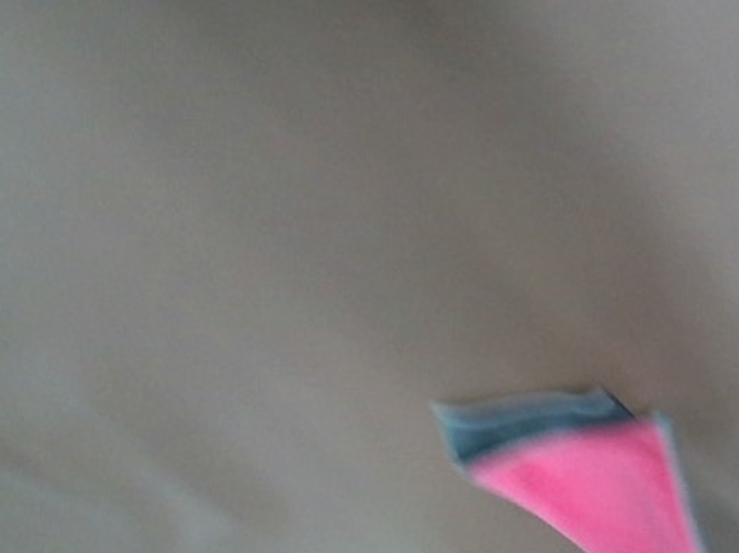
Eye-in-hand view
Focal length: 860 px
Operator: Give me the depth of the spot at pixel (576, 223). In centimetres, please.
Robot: Somewhere near 52.2 cm.
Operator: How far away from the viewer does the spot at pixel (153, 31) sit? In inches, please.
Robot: Approximately 18.8 in.
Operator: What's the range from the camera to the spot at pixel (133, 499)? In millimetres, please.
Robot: That's 755 mm.
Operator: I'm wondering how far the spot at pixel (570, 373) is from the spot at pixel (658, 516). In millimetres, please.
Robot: My estimate is 117 mm.
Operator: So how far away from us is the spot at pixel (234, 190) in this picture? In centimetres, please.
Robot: Roughly 53.9 cm from the viewpoint.
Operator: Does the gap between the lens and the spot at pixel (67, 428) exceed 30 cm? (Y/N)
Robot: Y
